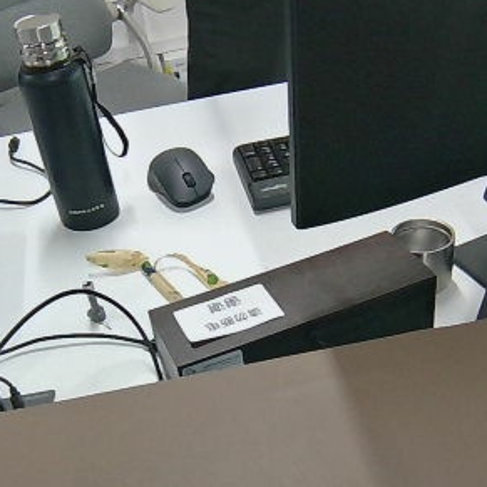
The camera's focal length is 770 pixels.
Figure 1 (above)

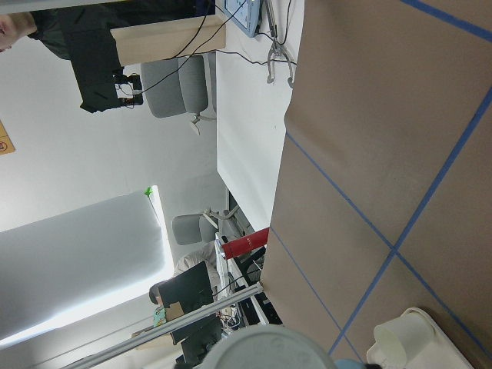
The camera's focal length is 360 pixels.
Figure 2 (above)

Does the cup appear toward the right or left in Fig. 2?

right

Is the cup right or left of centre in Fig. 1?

right

